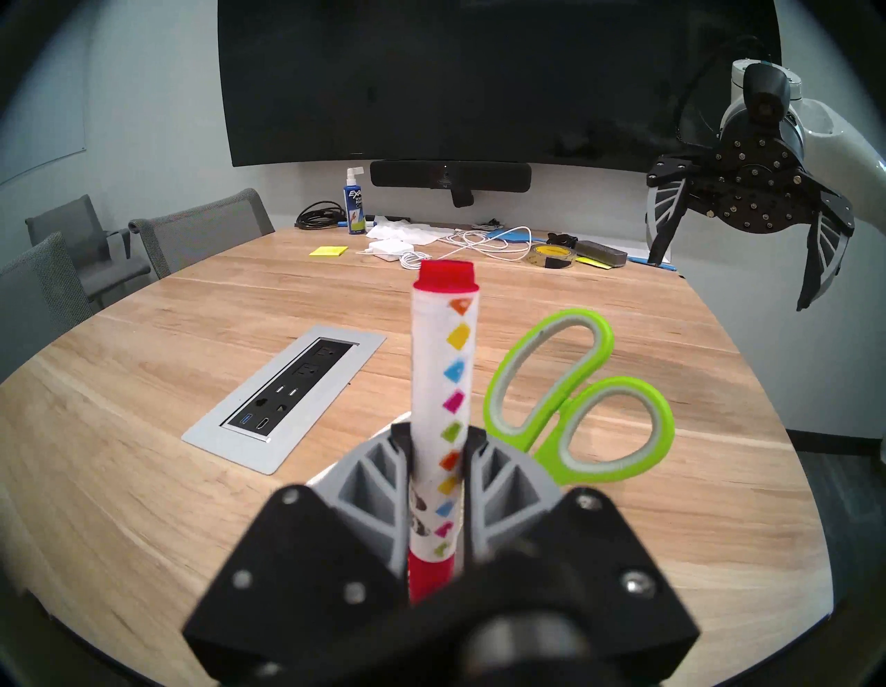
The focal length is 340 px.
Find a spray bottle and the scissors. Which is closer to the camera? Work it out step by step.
Spray bottle: at (352, 192), depth ≈ 94.8 cm
Scissors: at (567, 471), depth ≈ 13.5 cm
Compare the depths: 13.5 < 94.8
Closer: scissors
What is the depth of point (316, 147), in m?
0.990
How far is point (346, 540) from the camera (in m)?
0.063
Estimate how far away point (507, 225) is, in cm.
106.9
